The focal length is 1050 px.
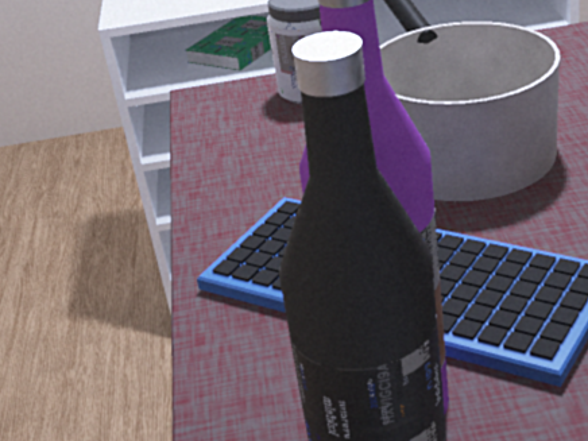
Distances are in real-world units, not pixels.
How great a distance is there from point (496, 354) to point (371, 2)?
0.276 meters

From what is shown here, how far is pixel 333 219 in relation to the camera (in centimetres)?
47.9

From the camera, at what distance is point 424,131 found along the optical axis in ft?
2.869

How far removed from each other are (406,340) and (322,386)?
0.050 meters

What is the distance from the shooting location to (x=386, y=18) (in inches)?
86.45

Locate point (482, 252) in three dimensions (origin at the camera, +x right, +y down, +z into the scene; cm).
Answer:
(14.6, 2.5, 80.7)

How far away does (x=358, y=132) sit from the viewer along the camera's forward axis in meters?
0.465

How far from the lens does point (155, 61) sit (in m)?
2.164

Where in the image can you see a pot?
(469, 69)

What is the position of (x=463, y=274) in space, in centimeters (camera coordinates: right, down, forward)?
(12.8, 4.1, 78.5)

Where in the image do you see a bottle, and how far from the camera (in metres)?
(363, 329), 0.491 metres

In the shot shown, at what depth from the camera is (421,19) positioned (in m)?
1.002

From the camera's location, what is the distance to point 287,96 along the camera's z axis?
1.103 meters

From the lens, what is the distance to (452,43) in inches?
39.27
